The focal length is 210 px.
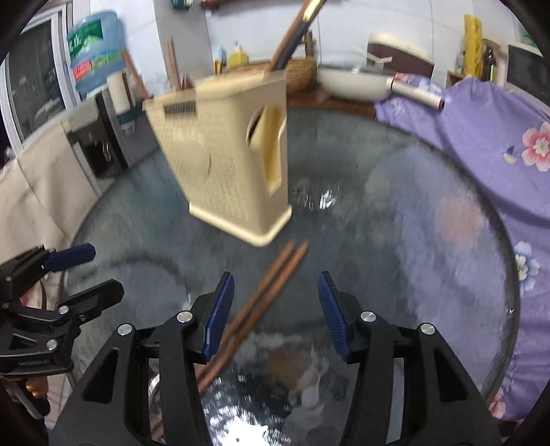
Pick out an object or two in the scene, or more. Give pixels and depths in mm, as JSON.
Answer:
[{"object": "white pan", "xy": [354, 82], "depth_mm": 520}]

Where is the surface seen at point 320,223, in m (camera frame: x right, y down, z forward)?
(0.052, 0.002, 0.235)

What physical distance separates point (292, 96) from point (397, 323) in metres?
0.773

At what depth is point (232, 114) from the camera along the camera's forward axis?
0.121 metres

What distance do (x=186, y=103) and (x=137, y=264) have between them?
0.650 feet

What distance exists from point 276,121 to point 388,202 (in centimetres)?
18.0

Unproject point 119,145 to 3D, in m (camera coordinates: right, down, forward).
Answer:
(-0.650, -0.321, 0.668)

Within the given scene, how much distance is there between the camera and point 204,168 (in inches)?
7.21

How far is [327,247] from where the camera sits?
8.36 inches

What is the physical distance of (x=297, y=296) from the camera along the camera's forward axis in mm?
178

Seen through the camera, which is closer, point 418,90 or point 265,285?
point 265,285

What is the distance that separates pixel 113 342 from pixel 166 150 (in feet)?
0.667

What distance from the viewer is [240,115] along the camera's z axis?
0.408ft

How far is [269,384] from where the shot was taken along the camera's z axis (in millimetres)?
126

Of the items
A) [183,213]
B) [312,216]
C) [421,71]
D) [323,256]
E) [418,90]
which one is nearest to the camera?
[323,256]

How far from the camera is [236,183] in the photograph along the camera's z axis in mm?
173

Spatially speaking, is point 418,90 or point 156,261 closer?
point 156,261

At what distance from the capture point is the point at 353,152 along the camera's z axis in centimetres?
34.8
